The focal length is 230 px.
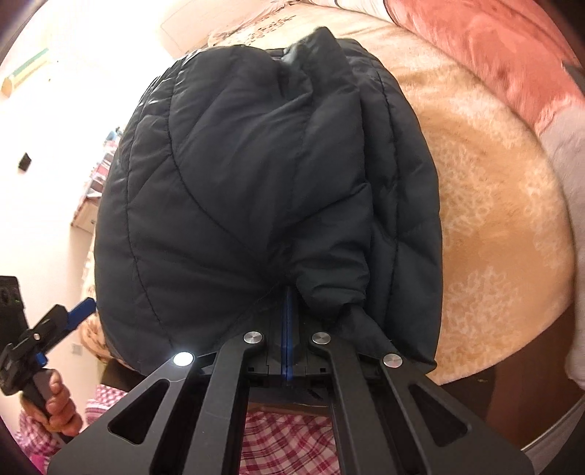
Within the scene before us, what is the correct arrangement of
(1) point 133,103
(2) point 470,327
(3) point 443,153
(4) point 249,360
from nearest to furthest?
(4) point 249,360 → (2) point 470,327 → (3) point 443,153 → (1) point 133,103

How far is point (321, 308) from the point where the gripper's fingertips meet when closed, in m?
0.04

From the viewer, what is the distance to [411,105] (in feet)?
0.55

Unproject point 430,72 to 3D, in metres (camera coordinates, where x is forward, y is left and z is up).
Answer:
(0.171, -0.164, 0.199)

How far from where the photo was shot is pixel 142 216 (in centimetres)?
11.0

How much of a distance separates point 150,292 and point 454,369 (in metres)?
0.18

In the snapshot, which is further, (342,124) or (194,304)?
(194,304)

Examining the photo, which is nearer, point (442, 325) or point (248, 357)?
point (248, 357)

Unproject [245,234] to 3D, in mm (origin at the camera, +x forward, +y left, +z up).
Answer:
(103, 21, 3)

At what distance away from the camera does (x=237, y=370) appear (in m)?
0.06

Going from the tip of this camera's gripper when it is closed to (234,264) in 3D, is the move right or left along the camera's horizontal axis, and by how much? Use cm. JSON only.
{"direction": "left", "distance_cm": 2.9}

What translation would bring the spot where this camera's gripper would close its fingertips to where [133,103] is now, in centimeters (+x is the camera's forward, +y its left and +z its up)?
(178.5, 195.9, 174.6)

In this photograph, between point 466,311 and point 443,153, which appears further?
point 443,153

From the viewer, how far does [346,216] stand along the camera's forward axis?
9.2cm

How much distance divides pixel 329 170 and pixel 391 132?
40 mm

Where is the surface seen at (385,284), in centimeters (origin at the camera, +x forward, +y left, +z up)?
(9.1, -4.1, -1.9)

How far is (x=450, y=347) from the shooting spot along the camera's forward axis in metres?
0.09

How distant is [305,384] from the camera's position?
0.07 meters

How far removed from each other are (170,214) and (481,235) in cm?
18.5

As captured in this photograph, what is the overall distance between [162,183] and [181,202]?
0.061 ft

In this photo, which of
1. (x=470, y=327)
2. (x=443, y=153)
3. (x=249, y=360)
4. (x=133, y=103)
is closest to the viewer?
(x=249, y=360)

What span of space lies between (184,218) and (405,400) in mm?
119

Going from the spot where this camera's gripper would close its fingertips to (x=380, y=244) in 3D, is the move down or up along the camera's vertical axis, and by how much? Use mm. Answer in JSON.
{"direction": "up", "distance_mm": 35}

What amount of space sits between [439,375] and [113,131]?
244.2 centimetres

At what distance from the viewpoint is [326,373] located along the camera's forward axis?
0.206 ft

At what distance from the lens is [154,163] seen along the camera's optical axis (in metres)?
0.11

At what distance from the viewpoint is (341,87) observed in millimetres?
90
